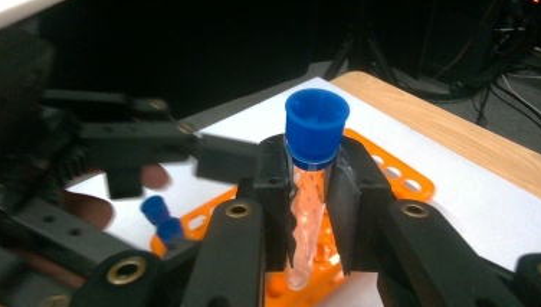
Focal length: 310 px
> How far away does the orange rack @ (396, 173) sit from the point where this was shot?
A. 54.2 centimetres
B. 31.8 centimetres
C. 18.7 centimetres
B.
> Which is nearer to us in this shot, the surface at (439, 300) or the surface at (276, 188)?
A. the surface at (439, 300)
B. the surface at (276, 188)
A.
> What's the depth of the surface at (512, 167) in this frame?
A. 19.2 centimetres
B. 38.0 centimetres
B.
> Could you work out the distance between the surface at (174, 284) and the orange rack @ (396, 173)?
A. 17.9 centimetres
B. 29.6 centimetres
B.
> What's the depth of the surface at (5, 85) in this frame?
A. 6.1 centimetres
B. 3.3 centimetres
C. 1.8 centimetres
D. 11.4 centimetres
D.
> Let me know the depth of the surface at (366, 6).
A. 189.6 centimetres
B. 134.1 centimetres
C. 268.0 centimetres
B.
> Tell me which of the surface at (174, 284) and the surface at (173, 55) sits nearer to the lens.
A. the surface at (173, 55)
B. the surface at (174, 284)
B.
